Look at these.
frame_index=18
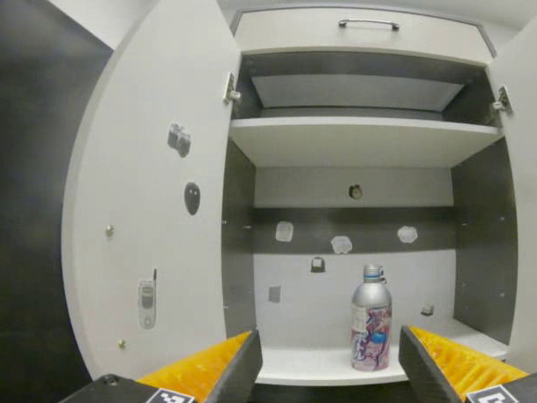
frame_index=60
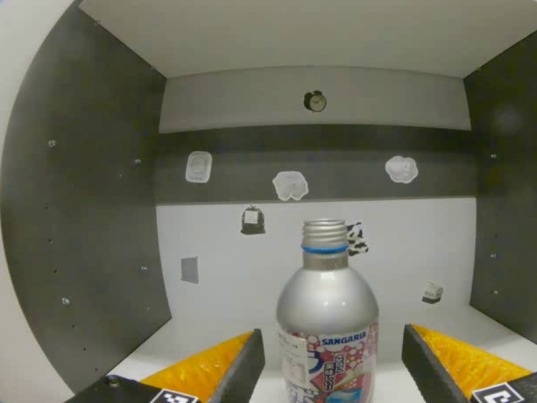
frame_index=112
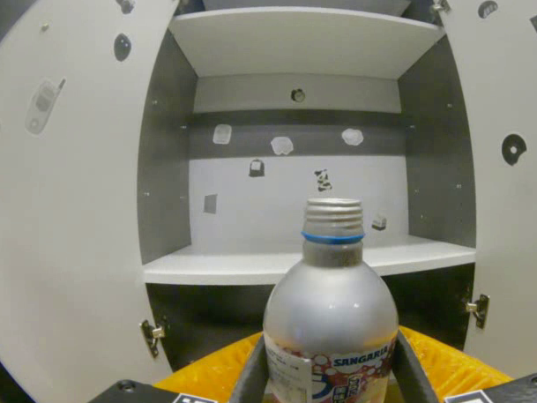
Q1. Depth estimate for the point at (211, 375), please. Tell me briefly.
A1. About 0.095m from the camera.

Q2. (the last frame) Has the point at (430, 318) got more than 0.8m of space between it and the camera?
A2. no

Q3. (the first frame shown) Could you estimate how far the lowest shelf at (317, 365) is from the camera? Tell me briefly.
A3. The depth is 0.379m.

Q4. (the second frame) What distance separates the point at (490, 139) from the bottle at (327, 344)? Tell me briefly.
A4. They're about 0.360m apart.

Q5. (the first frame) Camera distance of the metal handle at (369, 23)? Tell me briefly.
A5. 0.399m from the camera.

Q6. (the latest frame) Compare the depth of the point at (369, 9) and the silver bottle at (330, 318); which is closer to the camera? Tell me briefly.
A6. That would be the silver bottle at (330, 318).

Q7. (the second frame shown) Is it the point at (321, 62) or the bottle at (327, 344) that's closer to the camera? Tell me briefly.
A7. It looks like the bottle at (327, 344) is nearer.

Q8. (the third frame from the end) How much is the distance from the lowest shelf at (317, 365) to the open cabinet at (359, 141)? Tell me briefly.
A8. Around 0.441m.

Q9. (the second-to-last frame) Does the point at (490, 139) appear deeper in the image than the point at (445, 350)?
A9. yes

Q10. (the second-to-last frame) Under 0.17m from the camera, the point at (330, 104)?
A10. no

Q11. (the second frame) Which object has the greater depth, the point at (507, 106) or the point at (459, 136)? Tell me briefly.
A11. The point at (459, 136) is more distant.

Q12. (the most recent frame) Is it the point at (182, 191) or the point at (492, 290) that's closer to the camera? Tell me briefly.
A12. Going with the point at (492, 290).

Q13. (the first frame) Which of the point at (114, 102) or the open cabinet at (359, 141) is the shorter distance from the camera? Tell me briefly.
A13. The point at (114, 102), I think.

